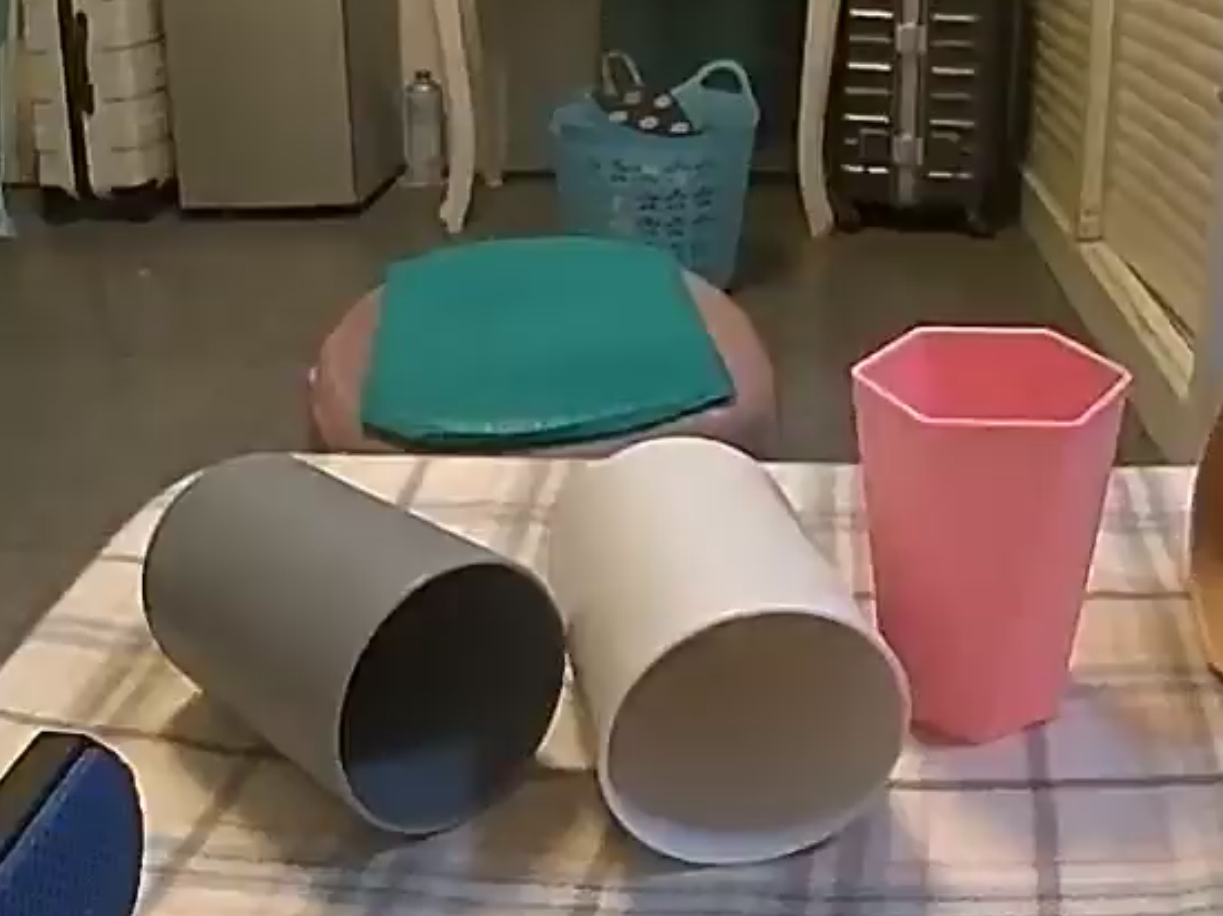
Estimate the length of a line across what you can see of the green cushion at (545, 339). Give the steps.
Physical size: about 18.4 cm
Endpoints: (371, 353), (704, 328)
Size in pixels = sqrt((704 - 371)^2 + (353 - 328)^2) = 334 px
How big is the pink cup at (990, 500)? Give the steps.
Physical size: about 11.0 cm
Endpoints: (990, 327), (990, 737)
Size in pixels = 737 - 327 = 410 px
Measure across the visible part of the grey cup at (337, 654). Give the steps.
Physical size: about 6.3 cm
Endpoints: (285, 752), (413, 515)
Size in pixels = sqrt((413 - 285)^2 + (752 - 515)^2) = 269 px
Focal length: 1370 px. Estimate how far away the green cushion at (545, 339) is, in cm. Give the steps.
Distance = focal length * physical size / size in pixels = 1370 * 18.4 / 334 = 75.5 cm
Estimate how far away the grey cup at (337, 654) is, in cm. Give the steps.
Distance = focal length * physical size / size in pixels = 1370 * 6.3 / 269 = 32.1 cm
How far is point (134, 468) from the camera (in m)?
1.669
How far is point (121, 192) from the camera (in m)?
2.756
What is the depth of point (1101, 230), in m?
2.142
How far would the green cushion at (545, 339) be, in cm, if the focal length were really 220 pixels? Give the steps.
Distance = focal length * physical size / size in pixels = 220 * 18.4 / 334 = 12.1 cm
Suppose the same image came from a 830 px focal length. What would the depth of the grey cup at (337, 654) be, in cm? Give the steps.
Distance = focal length * physical size / size in pixels = 830 * 6.3 / 269 = 19.4 cm
